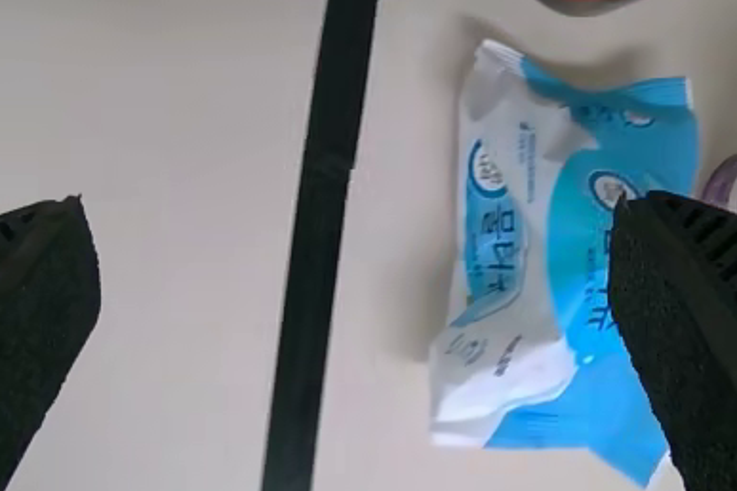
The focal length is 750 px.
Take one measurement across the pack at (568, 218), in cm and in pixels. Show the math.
Physical size ≈ 12.8 cm
Edge pixels: (543, 448), (583, 89)
Size in pixels = sqrt((583 - 543)^2 + (448 - 89)^2) = 361 px
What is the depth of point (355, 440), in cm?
27.2
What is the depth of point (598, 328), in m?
0.232
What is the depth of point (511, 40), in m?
0.299
